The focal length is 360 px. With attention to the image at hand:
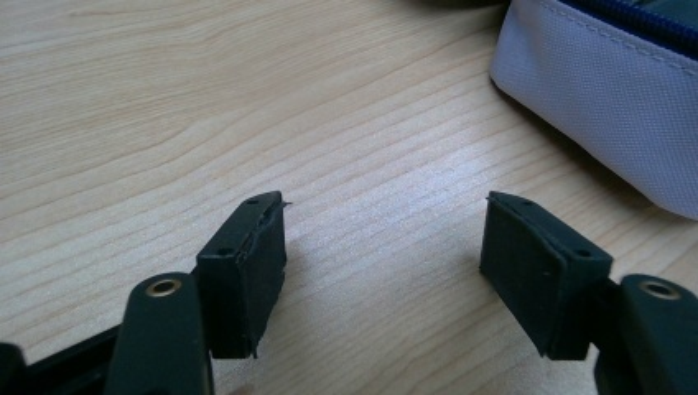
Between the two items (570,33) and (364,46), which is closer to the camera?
(570,33)

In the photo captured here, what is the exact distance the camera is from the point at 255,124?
136 millimetres

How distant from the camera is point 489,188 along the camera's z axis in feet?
0.398

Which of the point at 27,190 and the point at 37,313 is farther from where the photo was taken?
the point at 27,190

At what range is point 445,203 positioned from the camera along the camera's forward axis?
0.119 m

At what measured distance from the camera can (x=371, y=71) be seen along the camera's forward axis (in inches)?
5.93

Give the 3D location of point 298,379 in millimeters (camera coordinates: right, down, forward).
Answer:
(-13, 47, 92)

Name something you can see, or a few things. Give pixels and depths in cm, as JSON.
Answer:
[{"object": "case", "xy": [601, 91], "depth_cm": 10.6}]

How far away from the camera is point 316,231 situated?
114mm

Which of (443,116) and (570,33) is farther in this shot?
(443,116)

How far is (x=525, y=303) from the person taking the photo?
7.4 centimetres

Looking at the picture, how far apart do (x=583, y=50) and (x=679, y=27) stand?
22 mm

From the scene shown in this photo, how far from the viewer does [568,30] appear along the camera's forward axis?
110 millimetres

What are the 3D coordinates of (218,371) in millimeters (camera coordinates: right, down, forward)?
(-33, 43, 89)

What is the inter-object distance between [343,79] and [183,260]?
9.3cm

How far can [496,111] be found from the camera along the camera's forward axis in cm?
13.9

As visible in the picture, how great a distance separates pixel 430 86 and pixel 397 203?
5.8 centimetres

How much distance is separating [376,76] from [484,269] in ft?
0.294
